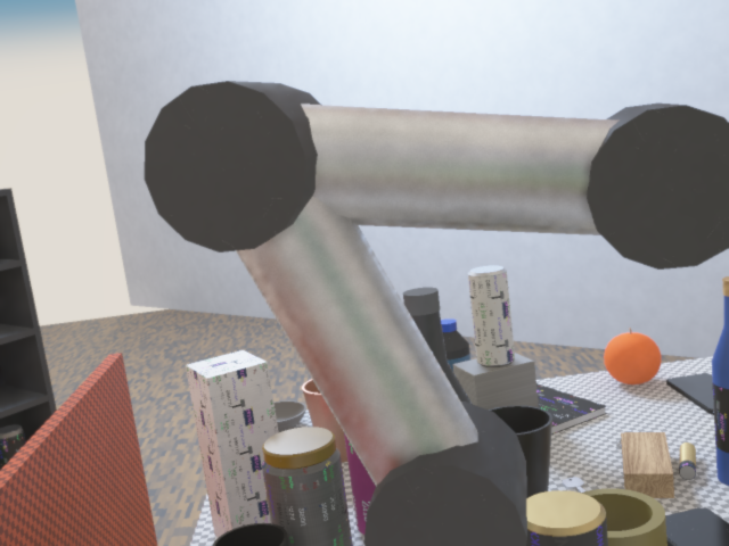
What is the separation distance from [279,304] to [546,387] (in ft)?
2.768

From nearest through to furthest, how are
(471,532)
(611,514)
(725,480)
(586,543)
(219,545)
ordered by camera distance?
(471,532)
(586,543)
(219,545)
(611,514)
(725,480)

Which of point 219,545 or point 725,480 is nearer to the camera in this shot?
point 219,545

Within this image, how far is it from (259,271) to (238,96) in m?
0.109

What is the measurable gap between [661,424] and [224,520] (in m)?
0.587

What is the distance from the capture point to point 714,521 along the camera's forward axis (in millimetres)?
846

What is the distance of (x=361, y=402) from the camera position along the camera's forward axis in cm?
51.5

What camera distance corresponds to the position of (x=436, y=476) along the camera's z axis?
1.636ft

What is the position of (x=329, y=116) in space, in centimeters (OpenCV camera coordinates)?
(-2.1, -9.5, 51.0)

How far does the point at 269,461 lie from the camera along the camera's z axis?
79.7 centimetres

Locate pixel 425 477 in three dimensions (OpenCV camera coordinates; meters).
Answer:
(0.036, 0.122, 0.500)

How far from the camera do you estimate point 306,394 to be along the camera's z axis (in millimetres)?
1115

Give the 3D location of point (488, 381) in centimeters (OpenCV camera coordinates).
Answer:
(16.8, 14.8, 114.0)

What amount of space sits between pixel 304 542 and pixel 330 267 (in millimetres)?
391

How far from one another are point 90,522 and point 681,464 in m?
0.736

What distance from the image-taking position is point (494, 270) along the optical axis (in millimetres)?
1136

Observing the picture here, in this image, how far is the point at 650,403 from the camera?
3.923 feet

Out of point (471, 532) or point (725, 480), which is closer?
point (471, 532)

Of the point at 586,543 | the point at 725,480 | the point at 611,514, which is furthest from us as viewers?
the point at 725,480

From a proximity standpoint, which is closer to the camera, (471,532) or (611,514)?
(471,532)

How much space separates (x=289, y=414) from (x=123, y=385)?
10.43 inches

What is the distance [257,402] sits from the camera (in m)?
0.900

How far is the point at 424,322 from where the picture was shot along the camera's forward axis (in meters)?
0.699
